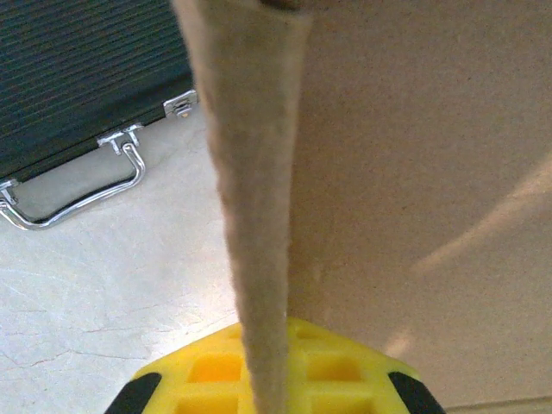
direction to move the metal handle at [134, 178] to reach the brown cardboard at [423, 198], left or right: right
Horizontally in the image, the brown cardboard at [423, 198] is, relative to the black case at [92, 68], to the right.
Pushing the brown cardboard at [423, 198] to the black case at [92, 68] moves it, in depth from the camera, farther
The vertical direction in the image that takes the gripper toward the black case at [92, 68] is up.
Vertical direction in the photo, the brown cardboard at [423, 198] to the black case at [92, 68]: up.
Vertical direction in the photo, the metal handle at [134, 178] to the black case at [92, 68]: up.
depth from camera, the metal handle at [134, 178] vs the brown cardboard at [423, 198]: farther
